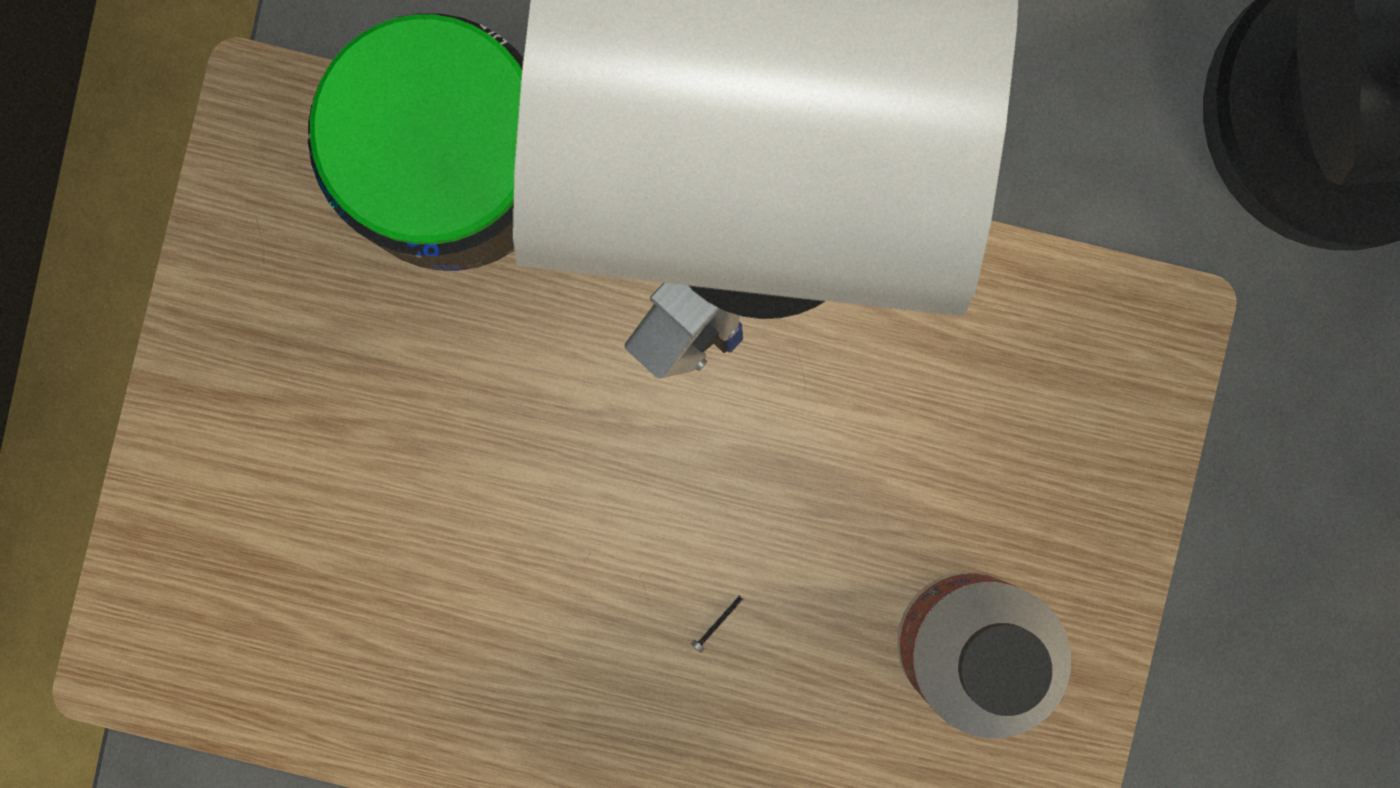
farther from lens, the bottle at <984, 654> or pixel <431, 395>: Pixel <431, 395>
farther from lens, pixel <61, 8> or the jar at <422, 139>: Pixel <61, 8>
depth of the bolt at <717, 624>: 101 cm
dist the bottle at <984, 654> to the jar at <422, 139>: 26 cm
